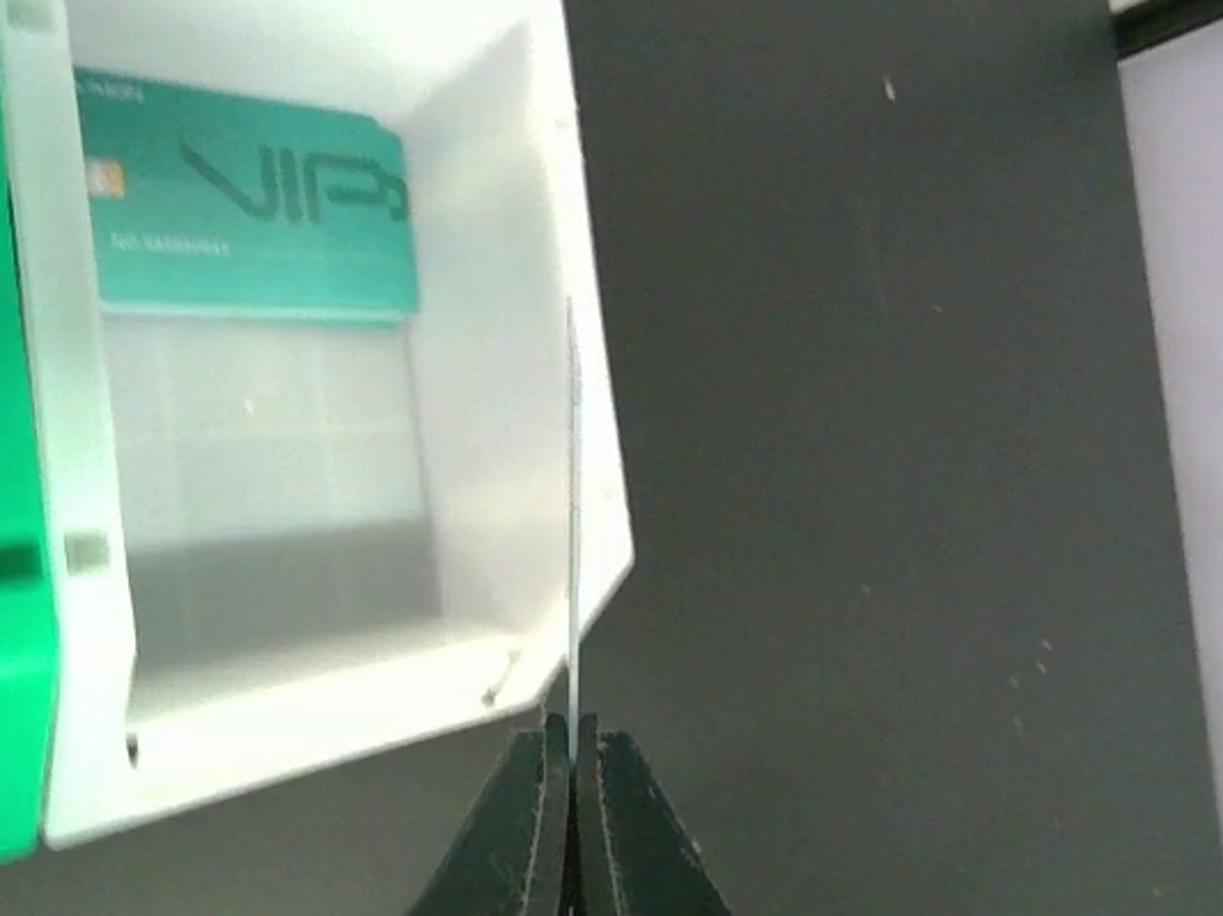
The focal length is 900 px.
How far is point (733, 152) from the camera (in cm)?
36.9
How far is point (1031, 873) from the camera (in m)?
0.45
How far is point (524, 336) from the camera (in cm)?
22.5
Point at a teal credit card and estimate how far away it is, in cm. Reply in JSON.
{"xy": [235, 205], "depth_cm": 22.6}
